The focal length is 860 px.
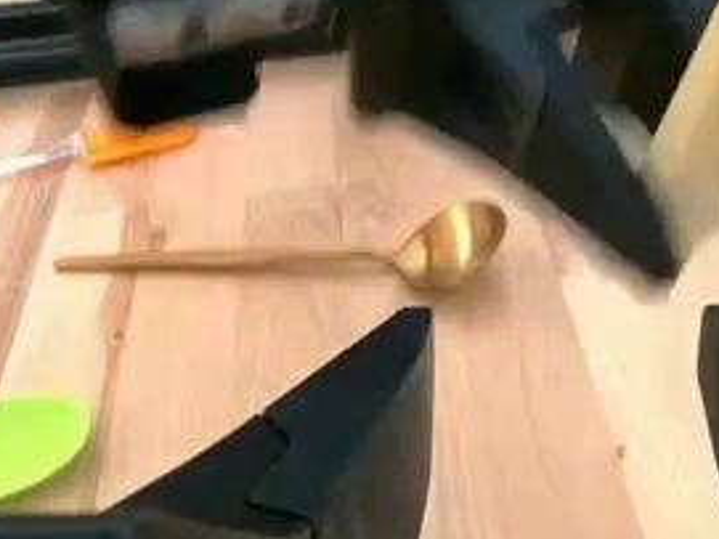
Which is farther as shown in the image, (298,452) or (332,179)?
(332,179)

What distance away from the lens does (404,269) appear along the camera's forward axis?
38.5 cm

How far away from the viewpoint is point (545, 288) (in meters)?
0.372

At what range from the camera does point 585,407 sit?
1.070 feet

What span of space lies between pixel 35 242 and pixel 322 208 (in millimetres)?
134

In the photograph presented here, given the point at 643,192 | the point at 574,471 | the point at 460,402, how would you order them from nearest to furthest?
1. the point at 643,192
2. the point at 574,471
3. the point at 460,402

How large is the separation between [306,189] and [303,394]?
1.182 ft

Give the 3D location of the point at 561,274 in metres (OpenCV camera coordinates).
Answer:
(0.090, 0.002, 0.376)

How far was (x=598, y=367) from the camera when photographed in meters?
0.338

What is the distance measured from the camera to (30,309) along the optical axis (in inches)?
15.75

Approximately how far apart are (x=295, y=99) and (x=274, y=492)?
0.448 metres

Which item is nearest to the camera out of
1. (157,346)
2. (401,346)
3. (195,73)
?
(401,346)

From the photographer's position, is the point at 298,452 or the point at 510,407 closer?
the point at 298,452

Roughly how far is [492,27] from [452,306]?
0.231m

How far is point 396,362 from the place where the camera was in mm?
88

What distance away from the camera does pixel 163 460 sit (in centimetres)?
33.5

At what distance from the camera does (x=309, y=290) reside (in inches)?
15.29

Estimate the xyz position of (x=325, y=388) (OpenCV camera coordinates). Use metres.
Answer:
(-0.003, 0.011, 0.083)

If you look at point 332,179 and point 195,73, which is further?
point 332,179

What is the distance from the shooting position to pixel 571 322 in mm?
357

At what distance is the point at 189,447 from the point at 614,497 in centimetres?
15.6

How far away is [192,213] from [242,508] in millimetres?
381

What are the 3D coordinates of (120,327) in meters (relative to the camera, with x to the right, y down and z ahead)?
(-0.099, 0.024, 0.386)
